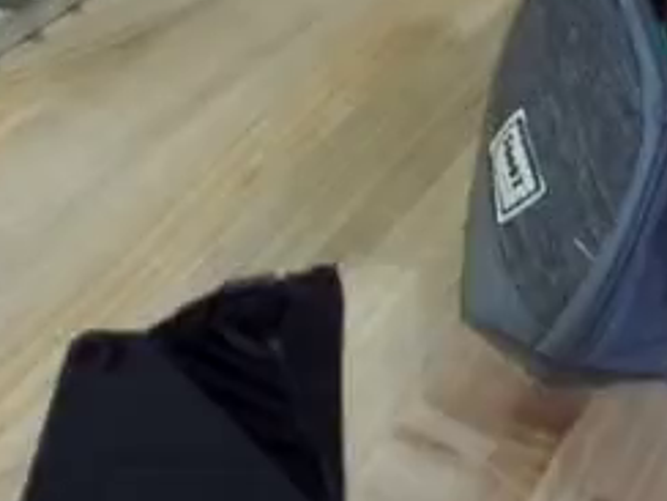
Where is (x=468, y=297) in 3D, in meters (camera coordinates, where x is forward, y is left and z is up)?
(0.341, -0.047, -0.016)

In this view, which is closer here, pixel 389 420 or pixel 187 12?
pixel 389 420

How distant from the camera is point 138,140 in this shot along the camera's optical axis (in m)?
0.379

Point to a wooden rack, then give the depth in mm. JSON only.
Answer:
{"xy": [4, 36], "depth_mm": 395}

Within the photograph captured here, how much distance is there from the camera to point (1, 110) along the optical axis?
38.0 centimetres

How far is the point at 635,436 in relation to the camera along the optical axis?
0.323 m

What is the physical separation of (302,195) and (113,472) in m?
0.264

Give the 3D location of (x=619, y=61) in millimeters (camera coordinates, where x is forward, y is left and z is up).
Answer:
(299, -87, 57)

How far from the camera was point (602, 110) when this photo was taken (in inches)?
11.88

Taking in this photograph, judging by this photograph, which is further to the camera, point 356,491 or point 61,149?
point 61,149

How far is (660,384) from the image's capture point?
1.107 feet

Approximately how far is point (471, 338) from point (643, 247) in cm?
7.4

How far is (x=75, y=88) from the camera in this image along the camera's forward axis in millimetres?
392

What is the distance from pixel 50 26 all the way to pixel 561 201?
229 millimetres

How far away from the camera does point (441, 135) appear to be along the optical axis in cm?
40.0

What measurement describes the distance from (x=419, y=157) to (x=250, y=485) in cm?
29.1

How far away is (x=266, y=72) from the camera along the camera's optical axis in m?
0.411
